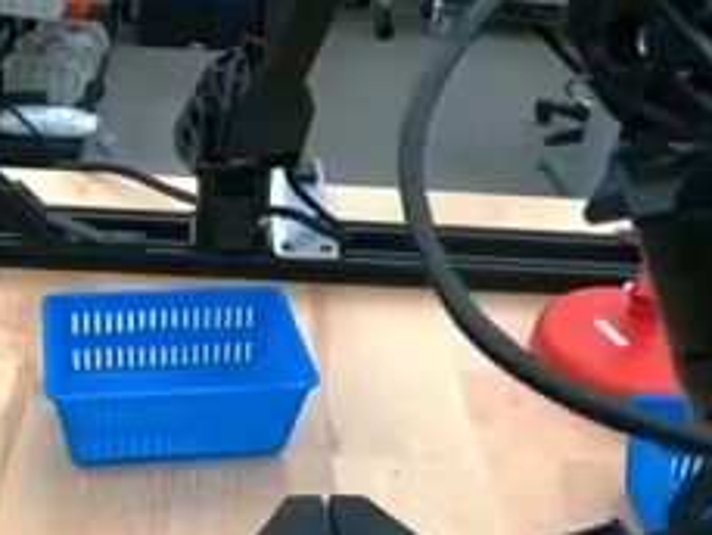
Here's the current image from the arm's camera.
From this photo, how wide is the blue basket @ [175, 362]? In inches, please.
6.3 inches
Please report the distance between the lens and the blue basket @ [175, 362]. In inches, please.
25.4 inches
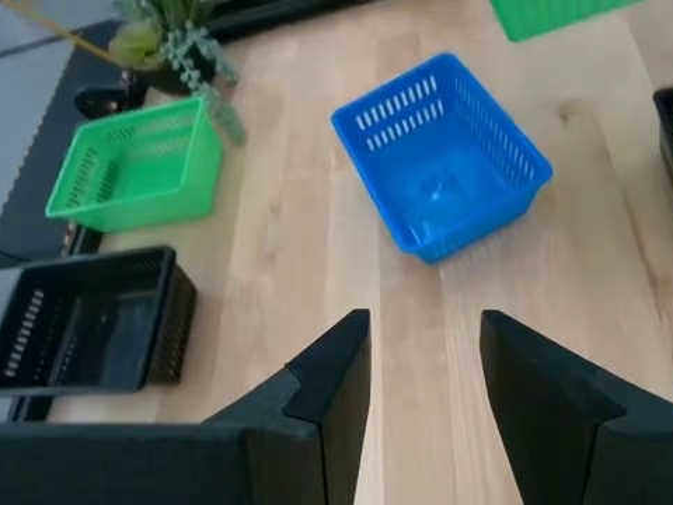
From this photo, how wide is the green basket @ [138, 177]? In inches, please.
6.1 inches
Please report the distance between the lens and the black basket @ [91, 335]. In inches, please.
15.9 inches
